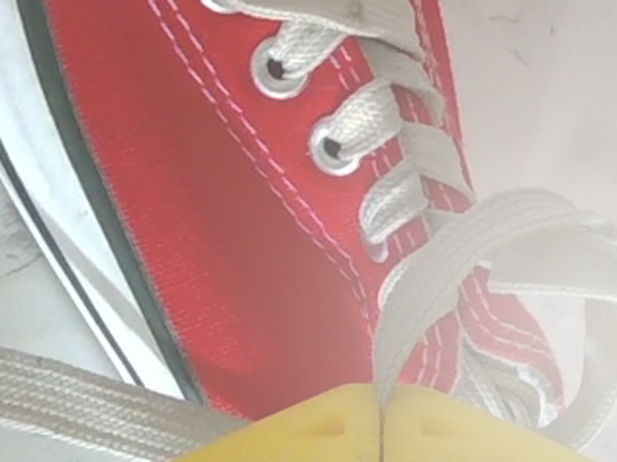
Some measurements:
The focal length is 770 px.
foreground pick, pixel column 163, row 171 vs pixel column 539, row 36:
Pixel column 163, row 171
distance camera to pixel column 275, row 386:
0.13m
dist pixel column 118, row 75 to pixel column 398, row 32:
0.04m
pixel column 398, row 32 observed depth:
0.12m
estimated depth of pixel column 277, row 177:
0.12m
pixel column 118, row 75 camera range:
0.11m
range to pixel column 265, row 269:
0.12m
